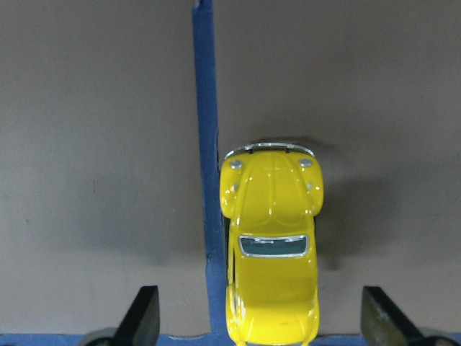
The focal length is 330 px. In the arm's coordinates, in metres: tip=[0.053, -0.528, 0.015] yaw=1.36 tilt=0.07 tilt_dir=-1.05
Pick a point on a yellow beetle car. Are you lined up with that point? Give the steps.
Yellow beetle car: at (271, 189)
Spot straight below the gripper: (258, 294)
Error right in the image ~ 0.006 m
Error up in the image ~ 0.053 m
Image right, in the arm's axes = (cos(yaw), sin(yaw)) = (cos(1.36), sin(1.36)) = (0.209, 0.978)
Image up, in the arm's axes = (-sin(yaw), cos(yaw)) = (-0.978, 0.209)
Move = error right * image right + error up * image up = 0.006 * (0.209, 0.978) + 0.053 * (-0.978, 0.209) = (-0.051, 0.017) m
Goal = tip + move = (0.053, -0.528) + (-0.051, 0.017) = (0.002, -0.511) m
Length of the move = sqrt((-0.051)**2 + 0.017**2) = 0.054 m
Lined up (within 0.02 m)? 0.054 >= 0.02, so no
